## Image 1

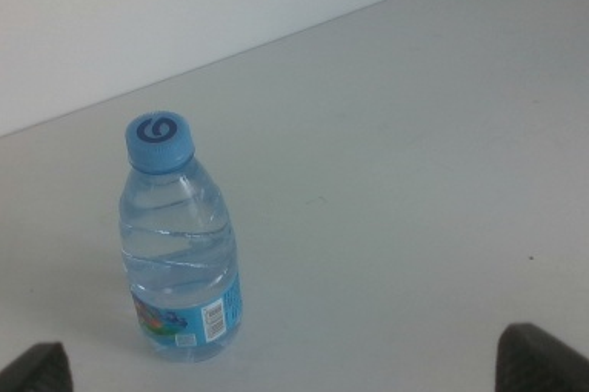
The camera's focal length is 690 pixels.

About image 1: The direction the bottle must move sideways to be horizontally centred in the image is right.
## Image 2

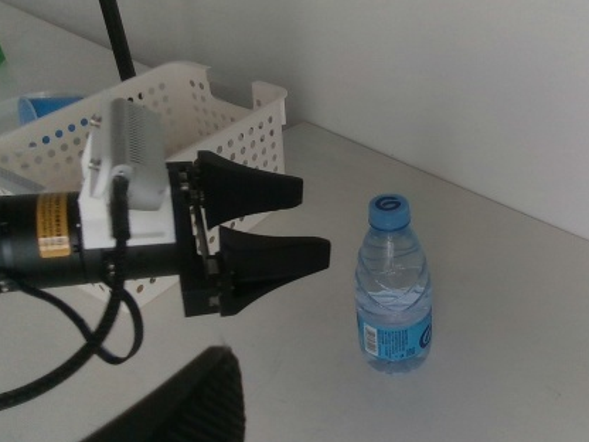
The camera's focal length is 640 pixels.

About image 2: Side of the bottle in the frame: right.
